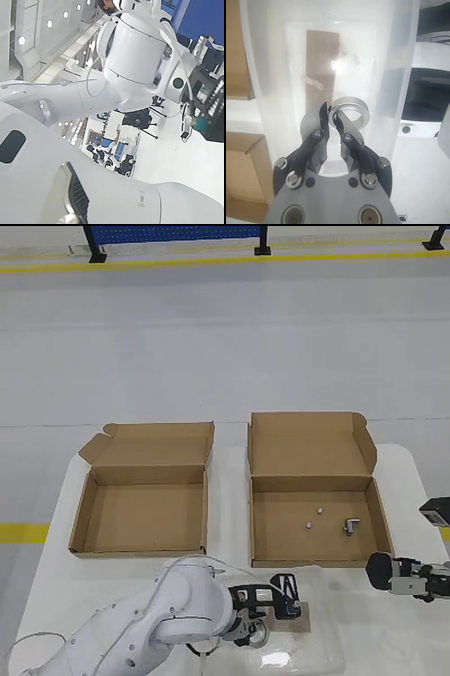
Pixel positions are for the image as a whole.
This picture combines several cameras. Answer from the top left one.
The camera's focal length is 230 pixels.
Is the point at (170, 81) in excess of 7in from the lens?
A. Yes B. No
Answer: A
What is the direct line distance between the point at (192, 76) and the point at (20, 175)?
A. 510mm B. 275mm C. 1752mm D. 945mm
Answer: B
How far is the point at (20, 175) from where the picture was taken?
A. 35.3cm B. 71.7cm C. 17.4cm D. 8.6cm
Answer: A
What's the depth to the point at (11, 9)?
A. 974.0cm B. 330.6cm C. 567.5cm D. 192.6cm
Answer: C
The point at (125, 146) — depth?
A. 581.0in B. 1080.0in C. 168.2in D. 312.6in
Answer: C
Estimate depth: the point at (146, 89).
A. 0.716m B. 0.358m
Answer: B
